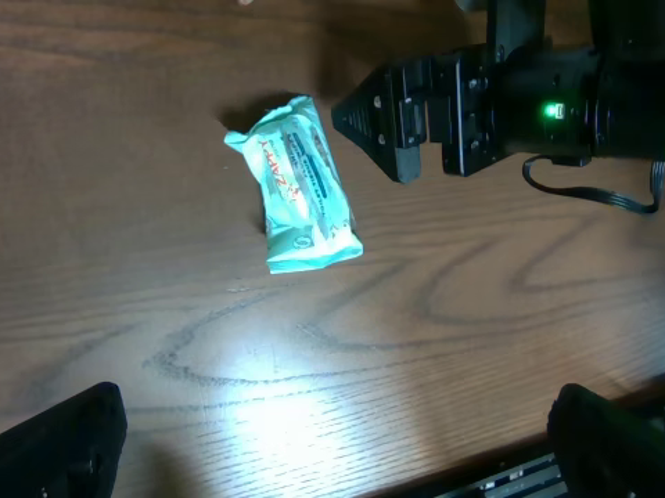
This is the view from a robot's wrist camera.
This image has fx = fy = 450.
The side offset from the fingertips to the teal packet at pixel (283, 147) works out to 3.4 cm to the left.
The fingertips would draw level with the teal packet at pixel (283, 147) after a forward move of 22.9 cm.
